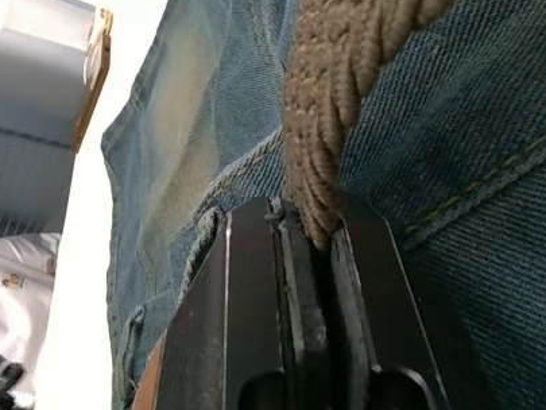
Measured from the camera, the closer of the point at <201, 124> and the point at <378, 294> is the point at <378, 294>.
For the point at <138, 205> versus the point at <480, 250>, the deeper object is the point at <138, 205>.
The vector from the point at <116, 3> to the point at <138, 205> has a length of 519 millimetres.
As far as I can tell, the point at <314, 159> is 73 millimetres from the camera.
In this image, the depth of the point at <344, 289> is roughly 66 millimetres.
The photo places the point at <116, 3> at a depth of 764 millimetres.
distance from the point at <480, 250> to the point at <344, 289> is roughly 33 millimetres
